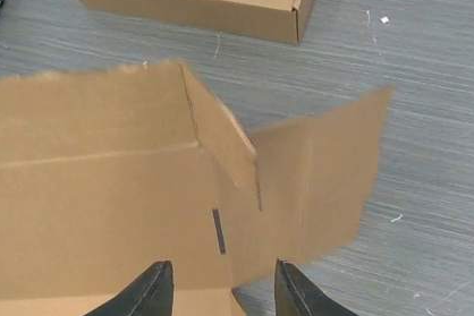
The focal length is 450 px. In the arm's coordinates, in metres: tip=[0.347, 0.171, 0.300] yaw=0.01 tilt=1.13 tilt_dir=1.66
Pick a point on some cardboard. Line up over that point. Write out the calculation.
Cardboard: at (26, 195)
Going straight down, the gripper lands at: (272, 307)
Error right in the image ≈ -0.143 m
Error up in the image ≈ 0.062 m
Image right, in the arm's axes = (cos(yaw), sin(yaw)) = (cos(0.01), sin(0.01)) = (1.000, 0.010)
Image up, in the arm's axes = (-sin(yaw), cos(yaw)) = (-0.010, 1.000)
Move = error right × image right + error up × image up = -0.143 × (1.000, 0.010) + 0.062 × (-0.010, 1.000) = (-0.144, 0.061) m
Target = tip + move = (0.347, 0.171) + (-0.144, 0.061) = (0.203, 0.232) m
Length of the move = √((-0.144)² + 0.061²) = 0.156 m
Lined up before moving (within 0.02 m)? 0.156 ≥ 0.02, so no
